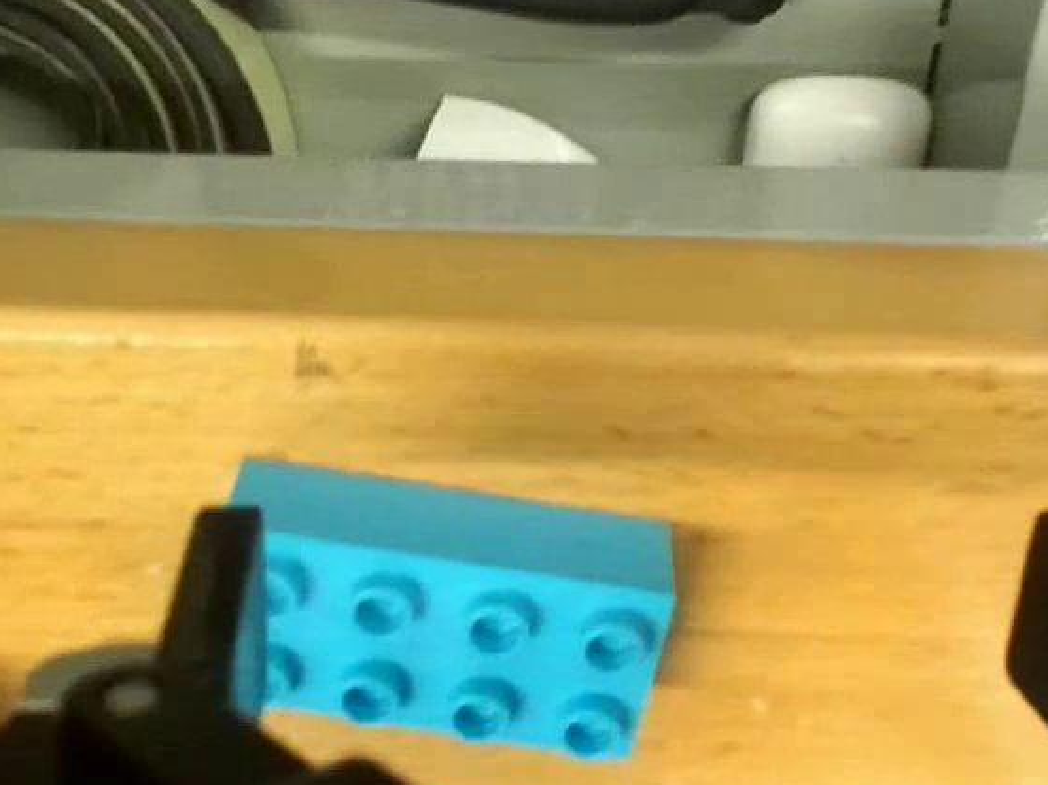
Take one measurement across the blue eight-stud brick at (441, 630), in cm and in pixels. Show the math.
Real size ≈ 3.6 cm
Edges: (427, 732), (461, 491)
Size in the image = sqrt((461 - 427)^2 + (732 - 491)^2) = 243 px
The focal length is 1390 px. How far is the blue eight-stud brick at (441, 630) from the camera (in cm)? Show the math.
Depth = focal length * real size / size in the image = 1390 * 3.6 / 243 = 20.6 cm
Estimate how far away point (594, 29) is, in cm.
32.9
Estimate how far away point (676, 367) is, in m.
0.19
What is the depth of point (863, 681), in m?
0.21
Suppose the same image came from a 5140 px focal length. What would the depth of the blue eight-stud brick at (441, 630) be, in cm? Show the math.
Depth = focal length * real size / size in the image = 5140 * 3.6 / 243 = 76.1 cm
